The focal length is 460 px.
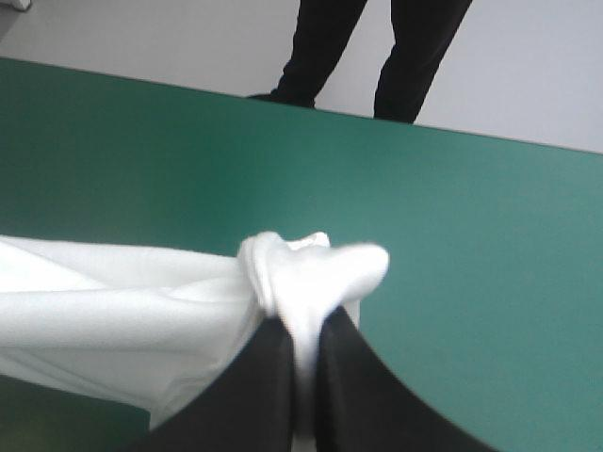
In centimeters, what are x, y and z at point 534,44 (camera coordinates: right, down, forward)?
(78.8, -53.7, 157.9)

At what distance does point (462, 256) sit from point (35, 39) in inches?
69.25

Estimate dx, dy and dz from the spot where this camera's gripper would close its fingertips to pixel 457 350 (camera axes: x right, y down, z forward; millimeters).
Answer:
(157, 116, 351)

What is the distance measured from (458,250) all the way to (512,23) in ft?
4.66

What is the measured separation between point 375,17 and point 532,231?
130.3 centimetres

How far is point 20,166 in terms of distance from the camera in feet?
1.99

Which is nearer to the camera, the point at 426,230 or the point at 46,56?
the point at 426,230

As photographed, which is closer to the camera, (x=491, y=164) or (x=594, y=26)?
(x=491, y=164)

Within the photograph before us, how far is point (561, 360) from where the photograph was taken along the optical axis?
466 millimetres

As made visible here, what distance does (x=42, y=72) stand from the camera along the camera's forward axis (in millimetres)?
690

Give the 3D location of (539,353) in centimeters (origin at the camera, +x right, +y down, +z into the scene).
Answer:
(23.9, 14.9, 47.0)

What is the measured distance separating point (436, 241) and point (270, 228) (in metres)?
0.19

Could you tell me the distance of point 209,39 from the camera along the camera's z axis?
163.3 cm

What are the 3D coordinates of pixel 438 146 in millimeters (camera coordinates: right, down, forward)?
(177, -75, 599)

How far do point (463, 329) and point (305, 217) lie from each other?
0.21m

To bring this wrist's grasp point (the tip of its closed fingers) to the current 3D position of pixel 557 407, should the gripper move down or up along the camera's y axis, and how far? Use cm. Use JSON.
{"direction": "down", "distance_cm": 16.0}

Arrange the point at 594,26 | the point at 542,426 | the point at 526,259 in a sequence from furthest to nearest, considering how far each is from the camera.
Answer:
the point at 594,26, the point at 526,259, the point at 542,426

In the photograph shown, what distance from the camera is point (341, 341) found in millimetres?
92

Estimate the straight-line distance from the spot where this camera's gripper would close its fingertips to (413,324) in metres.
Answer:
0.40

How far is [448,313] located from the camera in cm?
49.3

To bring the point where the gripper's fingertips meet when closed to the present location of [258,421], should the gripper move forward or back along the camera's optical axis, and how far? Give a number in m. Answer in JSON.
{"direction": "back", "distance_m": 0.056}

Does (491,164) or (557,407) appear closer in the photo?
(557,407)

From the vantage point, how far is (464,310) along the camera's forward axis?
494mm

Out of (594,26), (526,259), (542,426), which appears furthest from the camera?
(594,26)

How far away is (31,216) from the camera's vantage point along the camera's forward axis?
0.57 metres

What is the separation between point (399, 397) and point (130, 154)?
594 mm

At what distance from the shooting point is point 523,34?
160.5cm
